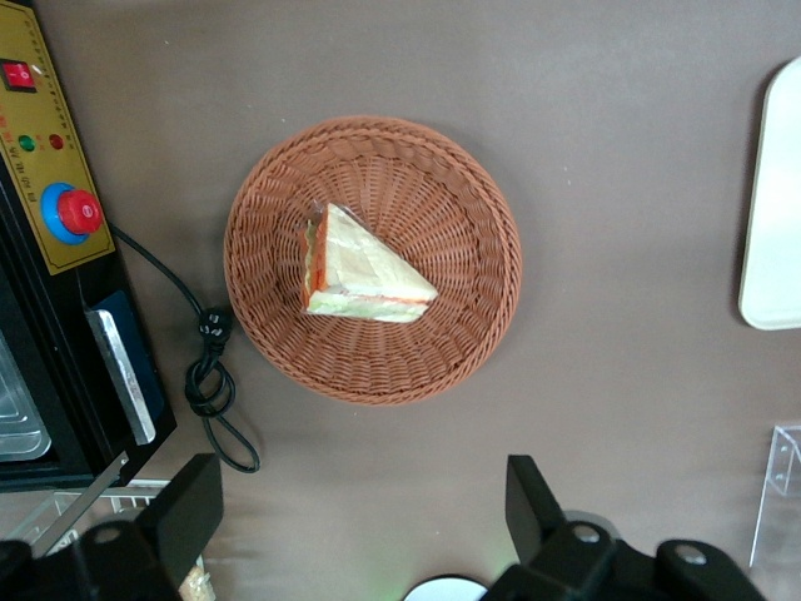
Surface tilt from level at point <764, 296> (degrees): 1
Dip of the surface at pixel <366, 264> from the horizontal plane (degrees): 68
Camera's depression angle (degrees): 70
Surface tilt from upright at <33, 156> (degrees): 4
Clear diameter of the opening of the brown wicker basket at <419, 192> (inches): 11
